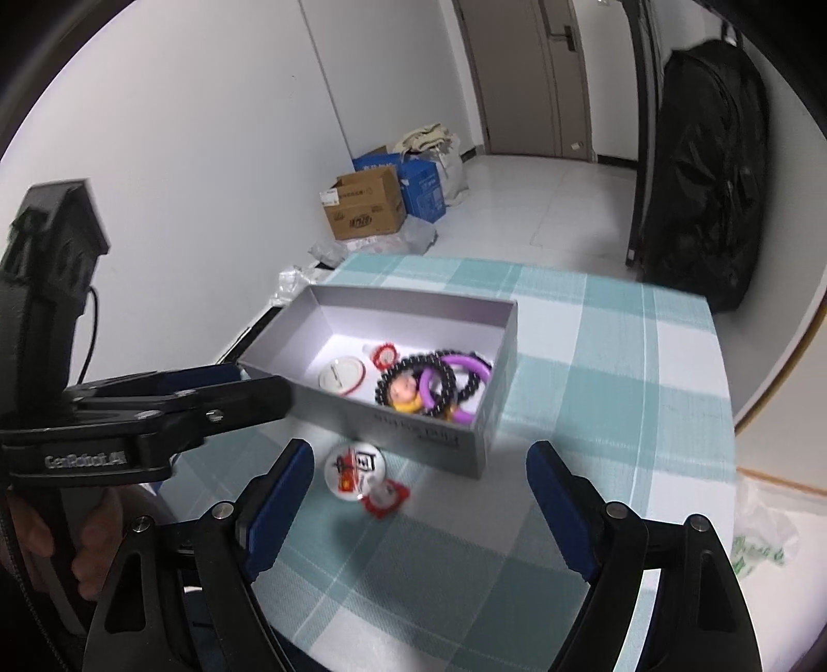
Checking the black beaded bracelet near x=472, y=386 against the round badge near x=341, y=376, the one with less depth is the black beaded bracelet.
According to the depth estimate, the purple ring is 19 cm from the camera.
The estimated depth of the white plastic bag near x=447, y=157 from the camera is 129 cm.
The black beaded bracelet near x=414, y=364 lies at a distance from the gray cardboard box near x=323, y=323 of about 12 cm.
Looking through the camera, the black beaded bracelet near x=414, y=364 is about 21 cm away.
